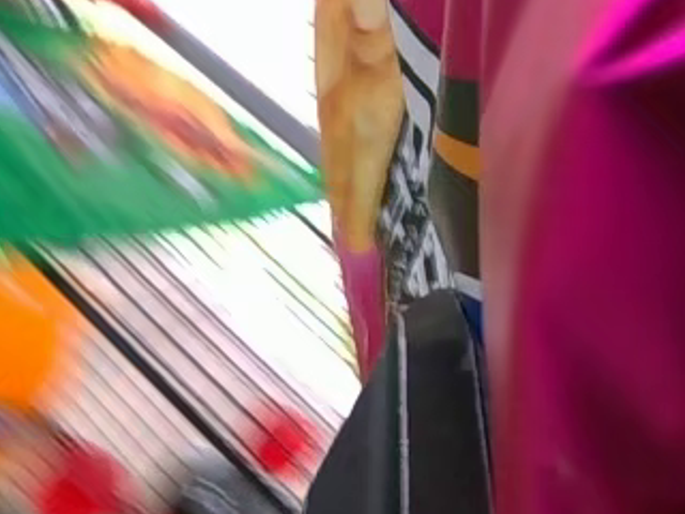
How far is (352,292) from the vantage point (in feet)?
0.479

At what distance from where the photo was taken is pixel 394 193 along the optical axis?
119 millimetres

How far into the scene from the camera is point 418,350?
3.00 inches

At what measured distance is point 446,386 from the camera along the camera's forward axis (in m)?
0.072

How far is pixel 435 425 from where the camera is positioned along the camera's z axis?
6.8 centimetres

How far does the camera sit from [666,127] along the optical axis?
2.03 inches

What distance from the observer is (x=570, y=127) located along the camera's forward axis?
5.5cm

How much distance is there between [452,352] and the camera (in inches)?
2.99

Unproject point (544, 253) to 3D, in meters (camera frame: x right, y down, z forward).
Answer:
(0.014, 0.000, 0.057)

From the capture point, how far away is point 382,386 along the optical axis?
74 mm

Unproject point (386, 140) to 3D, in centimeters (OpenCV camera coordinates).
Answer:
(0.6, -1.7, 12.0)

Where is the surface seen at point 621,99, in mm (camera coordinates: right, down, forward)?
(17, -10, 52)
